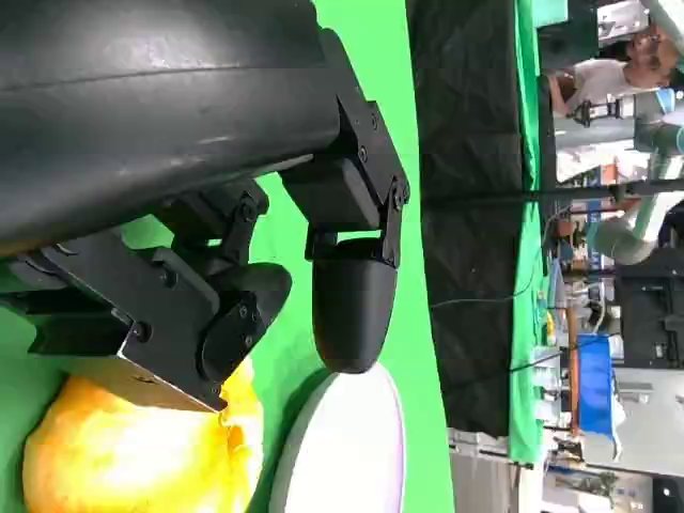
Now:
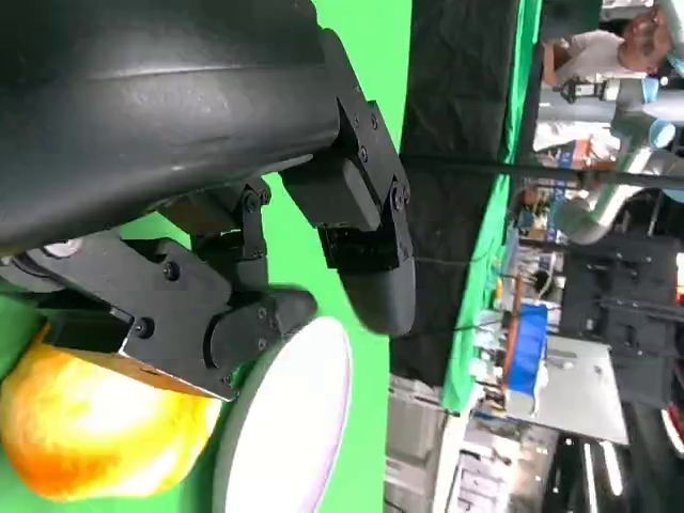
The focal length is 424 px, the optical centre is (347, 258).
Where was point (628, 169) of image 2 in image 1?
[664, 177]
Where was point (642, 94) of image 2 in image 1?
[660, 105]
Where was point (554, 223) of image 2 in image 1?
[595, 250]
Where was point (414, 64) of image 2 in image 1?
[422, 112]
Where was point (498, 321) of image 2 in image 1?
[555, 355]
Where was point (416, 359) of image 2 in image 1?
[474, 410]
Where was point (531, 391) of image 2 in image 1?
[609, 431]
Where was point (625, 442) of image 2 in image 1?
out of view
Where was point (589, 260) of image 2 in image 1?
[642, 282]
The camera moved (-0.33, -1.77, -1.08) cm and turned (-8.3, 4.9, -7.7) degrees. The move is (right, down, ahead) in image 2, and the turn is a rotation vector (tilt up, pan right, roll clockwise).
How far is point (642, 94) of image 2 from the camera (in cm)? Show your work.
Same point in image 1: (660, 105)
Lens distortion: small
With the camera's turn undone = (660, 105) rotated by (8.3, -4.9, 7.7) degrees = (644, 85)
Parallax in y = 85 - 94 = -9 px, too small to triangulate
Estimated depth: about 126.4 cm
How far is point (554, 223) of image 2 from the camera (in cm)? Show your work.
Same point in image 1: (595, 250)
Lens distortion: small
With the camera's turn undone = (595, 250) rotated by (8.3, -4.9, 7.7) degrees = (553, 220)
Parallax in y = 220 - 223 = -3 px, too small to triangulate
Estimated depth: about 152.4 cm
